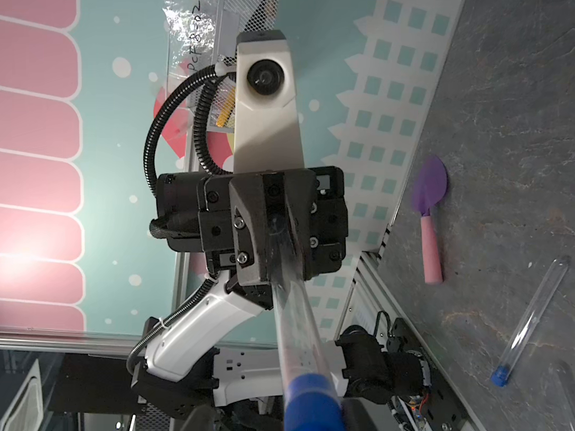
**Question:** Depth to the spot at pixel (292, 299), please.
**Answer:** 13.0 cm.

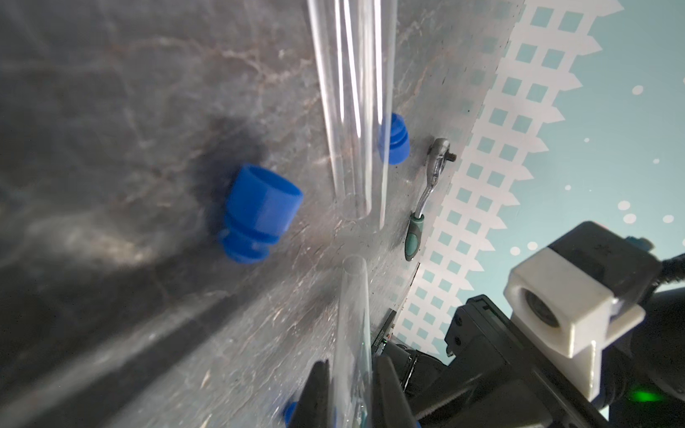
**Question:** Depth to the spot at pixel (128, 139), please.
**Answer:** 4.4 cm.

